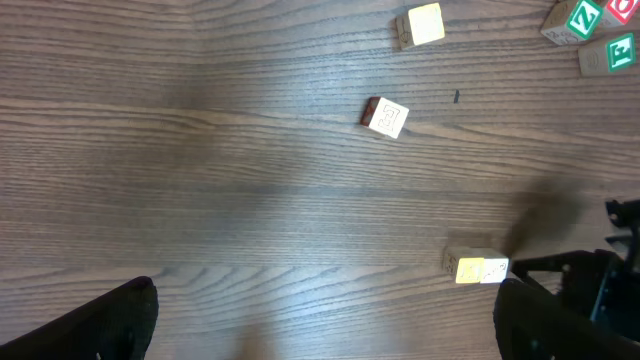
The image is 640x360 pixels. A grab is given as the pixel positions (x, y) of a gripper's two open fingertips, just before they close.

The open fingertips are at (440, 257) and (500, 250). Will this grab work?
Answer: Yes

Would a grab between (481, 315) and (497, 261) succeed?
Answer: No

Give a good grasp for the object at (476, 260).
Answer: [[461, 288], [477, 231]]

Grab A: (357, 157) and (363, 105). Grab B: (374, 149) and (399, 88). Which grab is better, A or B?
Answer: B

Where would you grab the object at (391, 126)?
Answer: [[376, 142], [384, 89]]

